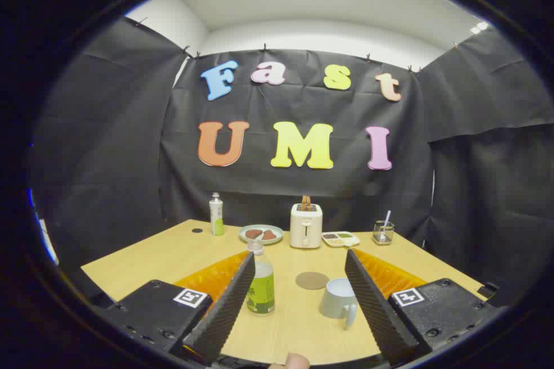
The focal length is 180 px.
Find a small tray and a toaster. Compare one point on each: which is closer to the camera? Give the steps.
Small tray: pixel (341, 238), depth ≈ 75.3 cm
Toaster: pixel (305, 225), depth ≈ 66.1 cm
Depths: 66.1 < 75.3
Closer: toaster
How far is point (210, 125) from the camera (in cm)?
92.9
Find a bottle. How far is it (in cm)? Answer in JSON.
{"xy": [260, 281], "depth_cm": 24.3}
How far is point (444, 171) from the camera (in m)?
0.91
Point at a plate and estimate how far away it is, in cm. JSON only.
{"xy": [262, 227], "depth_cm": 85.5}
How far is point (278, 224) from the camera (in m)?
0.94
